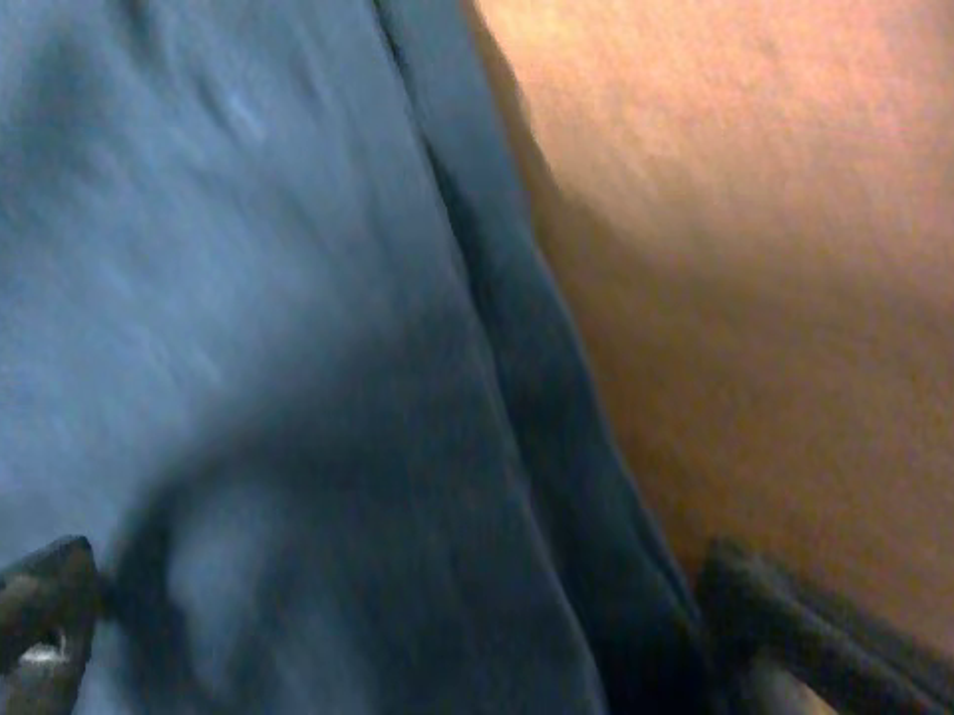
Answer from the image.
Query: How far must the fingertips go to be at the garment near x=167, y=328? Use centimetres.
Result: 6.7
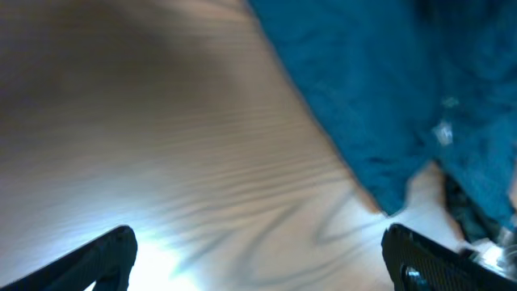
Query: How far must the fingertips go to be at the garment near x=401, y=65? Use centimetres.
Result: 34.4
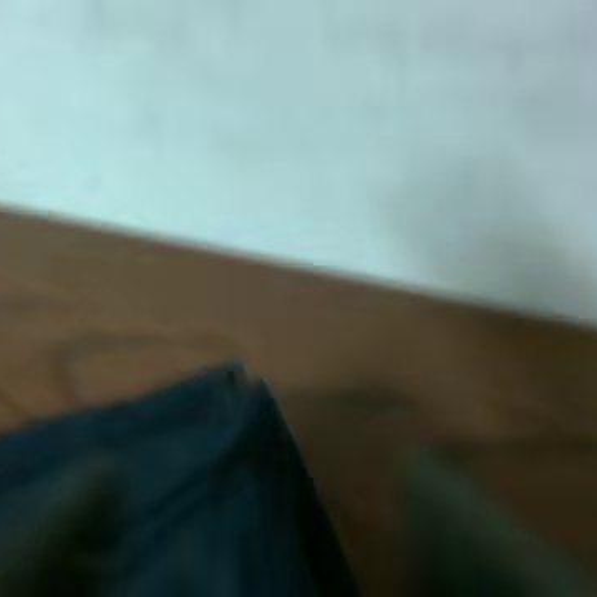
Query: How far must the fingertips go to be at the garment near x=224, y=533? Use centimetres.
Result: 15.3
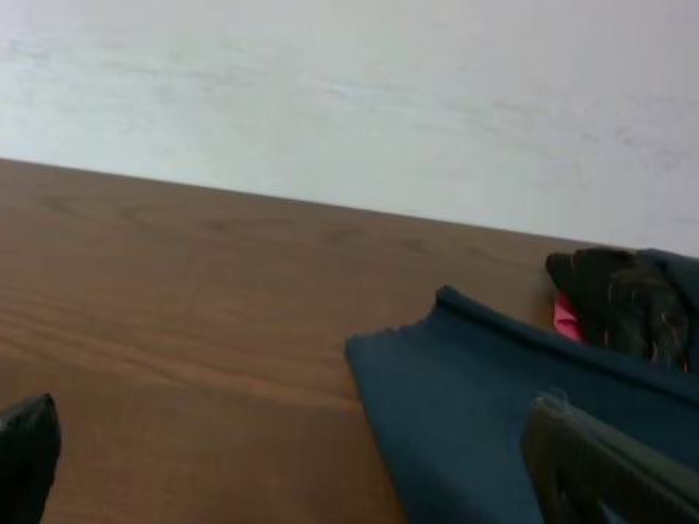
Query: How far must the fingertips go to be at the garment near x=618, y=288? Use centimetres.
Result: 42.1
